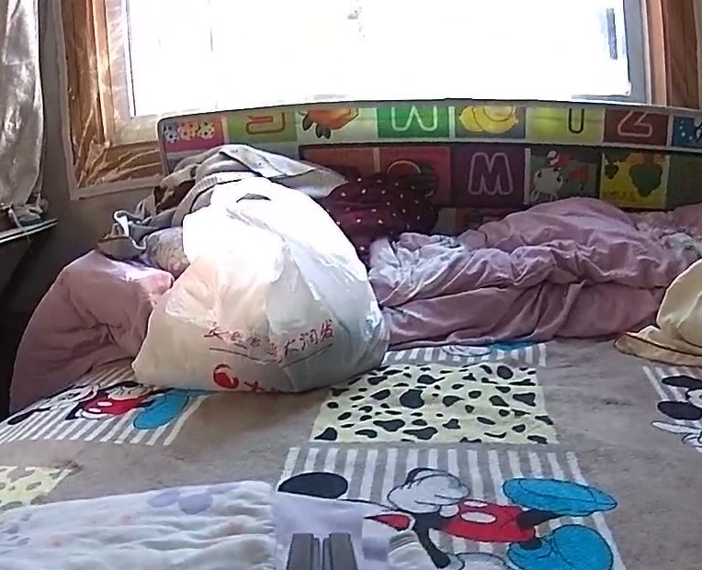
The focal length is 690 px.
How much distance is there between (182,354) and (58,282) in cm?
47.0

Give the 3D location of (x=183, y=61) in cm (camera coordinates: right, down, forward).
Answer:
(-40.7, -56.8, 161.6)

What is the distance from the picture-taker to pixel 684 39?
4.669 ft

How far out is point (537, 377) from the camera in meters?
0.932

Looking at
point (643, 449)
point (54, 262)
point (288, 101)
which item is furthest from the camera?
point (54, 262)

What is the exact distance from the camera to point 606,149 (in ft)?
4.829

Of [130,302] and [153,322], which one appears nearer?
[153,322]

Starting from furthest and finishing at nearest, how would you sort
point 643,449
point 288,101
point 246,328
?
point 288,101
point 246,328
point 643,449

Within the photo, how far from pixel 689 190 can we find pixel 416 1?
0.780 m

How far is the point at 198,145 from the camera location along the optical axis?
1.553 metres

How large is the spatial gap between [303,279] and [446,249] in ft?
1.279

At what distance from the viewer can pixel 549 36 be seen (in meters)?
1.565

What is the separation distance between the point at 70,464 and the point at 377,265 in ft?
2.151

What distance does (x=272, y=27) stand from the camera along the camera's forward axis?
5.192 ft

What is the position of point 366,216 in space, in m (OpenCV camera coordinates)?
(0.029, -0.133, 1.313)

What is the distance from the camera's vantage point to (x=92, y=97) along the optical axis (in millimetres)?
1594

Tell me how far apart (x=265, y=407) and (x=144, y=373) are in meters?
0.205

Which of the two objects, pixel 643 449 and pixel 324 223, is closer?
pixel 643 449

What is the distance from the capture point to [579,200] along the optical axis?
138.2 centimetres

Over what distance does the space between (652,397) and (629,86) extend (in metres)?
1.027

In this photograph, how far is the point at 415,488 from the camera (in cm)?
65.5

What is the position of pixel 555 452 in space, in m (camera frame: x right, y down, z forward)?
(0.226, 0.179, 0.711)

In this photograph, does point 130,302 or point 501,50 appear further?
point 501,50
